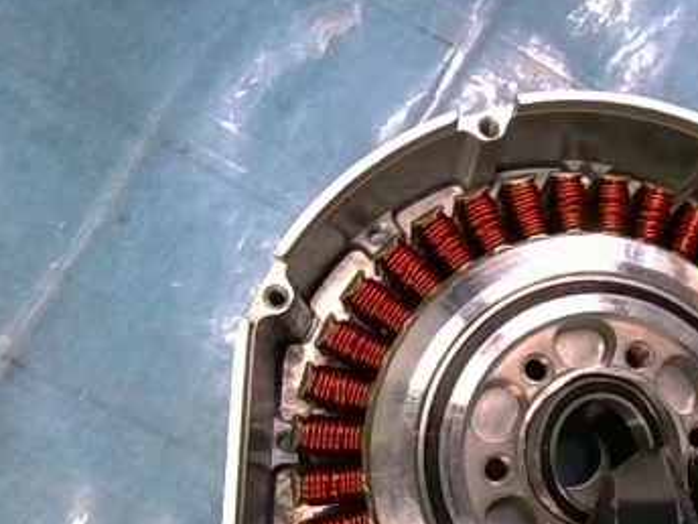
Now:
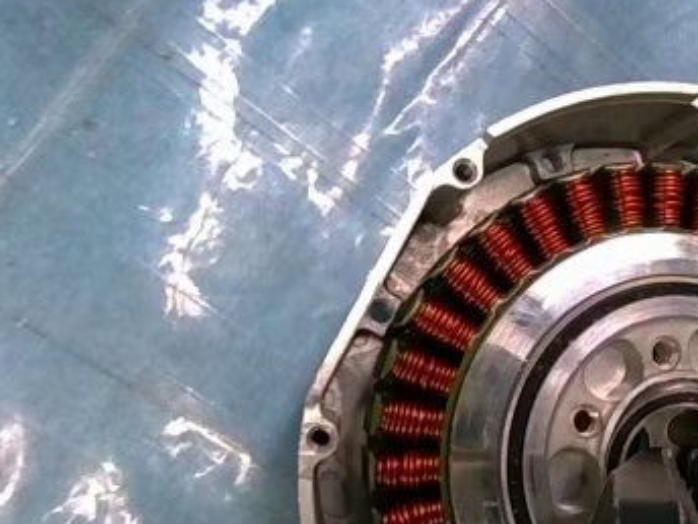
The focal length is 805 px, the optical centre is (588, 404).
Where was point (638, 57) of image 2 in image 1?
[610, 84]
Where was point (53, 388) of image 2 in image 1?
[114, 451]
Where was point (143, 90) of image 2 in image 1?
[166, 182]
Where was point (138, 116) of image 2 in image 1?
[164, 205]
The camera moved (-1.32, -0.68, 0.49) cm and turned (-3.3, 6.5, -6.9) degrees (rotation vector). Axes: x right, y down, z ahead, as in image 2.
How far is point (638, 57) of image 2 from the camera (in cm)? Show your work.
Match in image 1: (610, 84)
Lens distortion: small
Without the rotation = (610, 84) rotated by (3.3, -6.5, 6.9) degrees = (560, 28)
Shift in x = 560 - 638 = -78 px
Pixels from centre = 560 - 588 = -28 px
Depth = (focal length · move right - pixels from centre · move ahead) / shift = (805 · (-1.32) - (-28) · 0.49) / (-78) = (-1062.6 - (-13.72)) / (-78) = -1048.88 / (-78) = 13.4 cm
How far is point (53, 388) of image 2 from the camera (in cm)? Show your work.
Match in image 1: (114, 451)
Lens distortion: too large to triangulate
Depth ≈ 10.5 cm
